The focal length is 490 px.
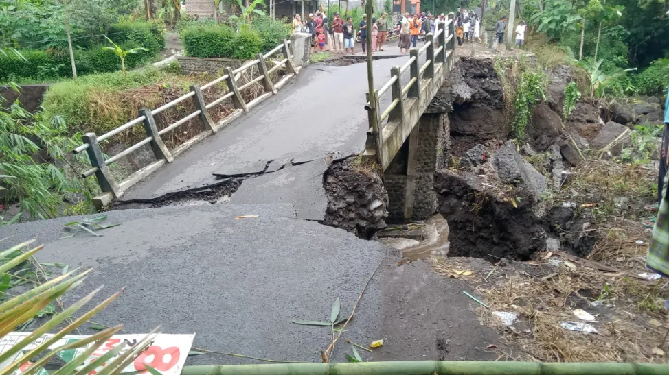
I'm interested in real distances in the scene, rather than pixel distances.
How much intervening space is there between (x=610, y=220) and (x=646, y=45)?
19507 millimetres

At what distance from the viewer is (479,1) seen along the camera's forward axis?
145ft

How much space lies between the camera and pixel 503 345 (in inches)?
124

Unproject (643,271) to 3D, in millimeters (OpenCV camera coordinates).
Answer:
(2754, 752, 4389)

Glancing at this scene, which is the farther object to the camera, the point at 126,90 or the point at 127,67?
the point at 127,67

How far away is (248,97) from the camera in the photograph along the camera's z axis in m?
12.2

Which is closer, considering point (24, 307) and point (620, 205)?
point (24, 307)

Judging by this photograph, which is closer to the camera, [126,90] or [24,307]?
[24,307]

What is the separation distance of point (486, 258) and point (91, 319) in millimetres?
7353

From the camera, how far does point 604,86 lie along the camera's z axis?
1747 centimetres

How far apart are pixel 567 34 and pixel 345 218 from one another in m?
18.1

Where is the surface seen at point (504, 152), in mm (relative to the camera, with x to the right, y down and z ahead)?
(3781, -779, 10986)

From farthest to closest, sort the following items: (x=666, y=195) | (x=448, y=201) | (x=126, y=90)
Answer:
1. (x=126, y=90)
2. (x=448, y=201)
3. (x=666, y=195)

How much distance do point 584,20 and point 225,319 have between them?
19.6 meters

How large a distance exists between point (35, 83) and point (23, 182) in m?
12.3

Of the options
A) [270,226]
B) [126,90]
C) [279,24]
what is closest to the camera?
[270,226]

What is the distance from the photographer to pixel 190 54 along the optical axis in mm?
16091

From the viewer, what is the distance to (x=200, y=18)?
22839mm

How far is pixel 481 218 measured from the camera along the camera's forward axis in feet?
30.4

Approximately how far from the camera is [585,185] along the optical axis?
8.86m

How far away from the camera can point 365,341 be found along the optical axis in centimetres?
318

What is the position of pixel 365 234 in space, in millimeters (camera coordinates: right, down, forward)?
(392, 608, 6341)

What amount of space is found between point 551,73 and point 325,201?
1419cm
